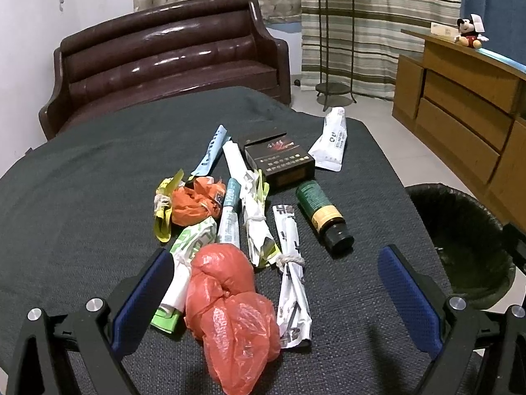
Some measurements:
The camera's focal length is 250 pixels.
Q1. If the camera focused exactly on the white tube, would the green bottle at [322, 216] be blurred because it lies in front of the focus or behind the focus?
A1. In front of the focus

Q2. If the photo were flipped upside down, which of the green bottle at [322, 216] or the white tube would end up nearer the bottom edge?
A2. The white tube

